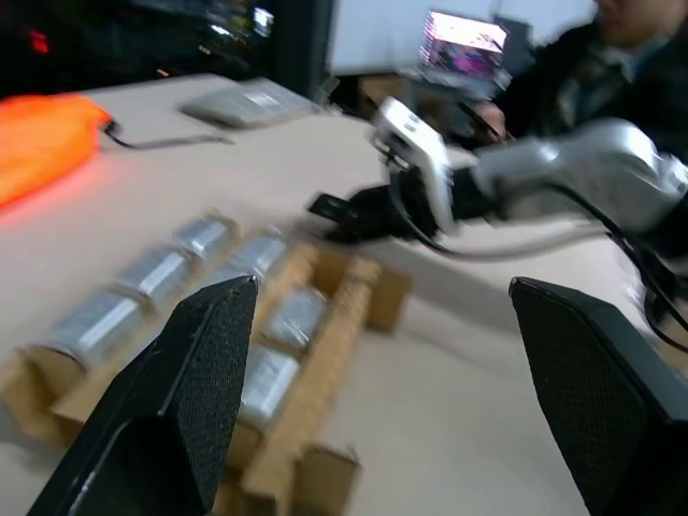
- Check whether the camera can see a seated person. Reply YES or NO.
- YES
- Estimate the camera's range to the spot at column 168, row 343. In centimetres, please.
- From the lens, the spot at column 168, row 343 is about 6.8 cm away.
